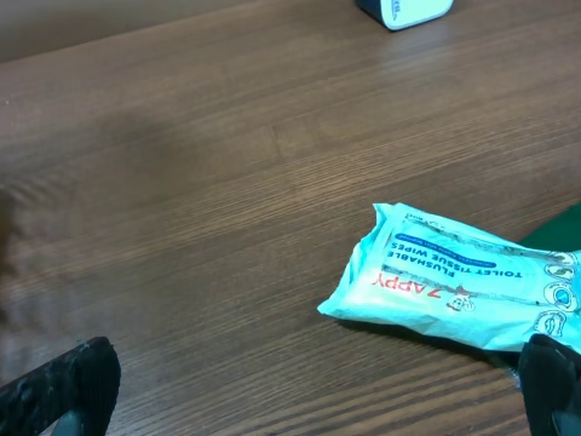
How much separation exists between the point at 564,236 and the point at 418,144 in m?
0.120

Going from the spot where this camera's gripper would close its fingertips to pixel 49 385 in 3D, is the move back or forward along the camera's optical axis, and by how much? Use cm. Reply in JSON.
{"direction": "back", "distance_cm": 2.1}

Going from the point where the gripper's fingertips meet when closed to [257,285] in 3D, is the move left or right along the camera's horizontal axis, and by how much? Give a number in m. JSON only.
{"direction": "left", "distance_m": 0.026}

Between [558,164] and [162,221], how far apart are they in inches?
10.90

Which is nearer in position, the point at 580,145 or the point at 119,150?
the point at 580,145

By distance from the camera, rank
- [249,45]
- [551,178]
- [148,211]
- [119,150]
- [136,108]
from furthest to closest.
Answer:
[249,45] → [136,108] → [119,150] → [148,211] → [551,178]

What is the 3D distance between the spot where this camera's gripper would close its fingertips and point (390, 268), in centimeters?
10.1

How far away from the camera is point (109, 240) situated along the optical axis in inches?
11.00

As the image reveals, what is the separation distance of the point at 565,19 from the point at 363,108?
245mm

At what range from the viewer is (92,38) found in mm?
515

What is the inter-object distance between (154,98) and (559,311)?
37.8cm

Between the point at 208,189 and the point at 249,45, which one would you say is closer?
the point at 208,189

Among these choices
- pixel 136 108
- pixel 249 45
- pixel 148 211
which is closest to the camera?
pixel 148 211

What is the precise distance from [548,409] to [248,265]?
0.186 meters

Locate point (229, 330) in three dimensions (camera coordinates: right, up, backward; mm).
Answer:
(-33, -61, -218)

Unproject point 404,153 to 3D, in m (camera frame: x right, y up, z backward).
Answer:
(0.085, 0.048, -0.285)

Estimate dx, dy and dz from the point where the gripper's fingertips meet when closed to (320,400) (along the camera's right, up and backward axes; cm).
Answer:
(0.7, -5.3, -9.1)

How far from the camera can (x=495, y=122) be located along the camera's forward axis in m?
0.290

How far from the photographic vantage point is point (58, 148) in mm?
365

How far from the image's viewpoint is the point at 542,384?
78mm

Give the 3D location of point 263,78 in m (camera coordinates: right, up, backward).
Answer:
(-0.026, 0.137, -0.388)

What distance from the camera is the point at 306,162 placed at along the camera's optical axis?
296 mm

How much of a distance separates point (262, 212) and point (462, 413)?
0.167 m

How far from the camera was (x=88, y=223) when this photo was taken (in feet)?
0.964

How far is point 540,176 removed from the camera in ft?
0.818

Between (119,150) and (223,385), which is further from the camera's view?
(119,150)

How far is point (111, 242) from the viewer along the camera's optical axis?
278 millimetres
